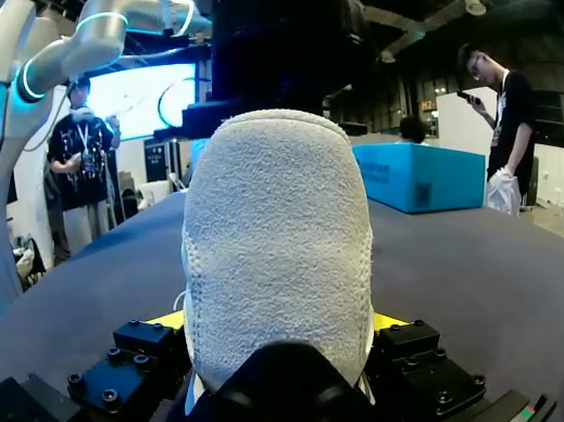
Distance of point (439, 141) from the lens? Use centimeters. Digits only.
452.8

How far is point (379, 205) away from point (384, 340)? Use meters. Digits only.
0.461

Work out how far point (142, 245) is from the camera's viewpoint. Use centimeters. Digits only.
31.6

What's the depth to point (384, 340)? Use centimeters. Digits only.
7.2

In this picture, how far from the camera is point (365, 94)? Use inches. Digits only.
238.7

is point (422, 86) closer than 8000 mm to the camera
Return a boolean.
True

